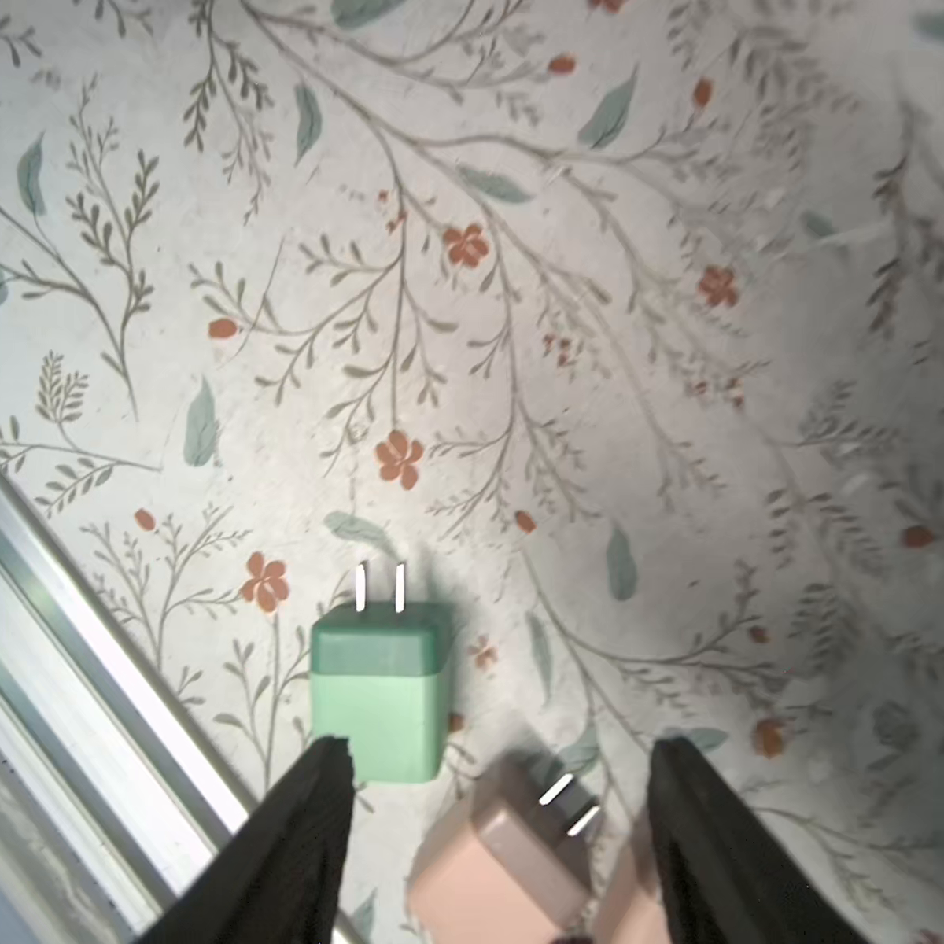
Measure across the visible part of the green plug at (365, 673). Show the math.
True span ≈ 4.1 cm
Endpoints: (310, 673), (444, 673)
Span in pixels = 444 − 310 = 134 px
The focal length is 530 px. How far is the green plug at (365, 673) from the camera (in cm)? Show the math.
Distance = focal length × true span / span in pixels = 530 × 4.1 / 134 = 16.2 cm
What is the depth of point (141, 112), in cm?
19.3
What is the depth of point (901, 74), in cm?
18.0
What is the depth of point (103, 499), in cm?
19.3
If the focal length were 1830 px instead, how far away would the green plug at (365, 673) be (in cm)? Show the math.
Distance = focal length × true span / span in pixels = 1830 × 4.1 / 134 = 56.0 cm
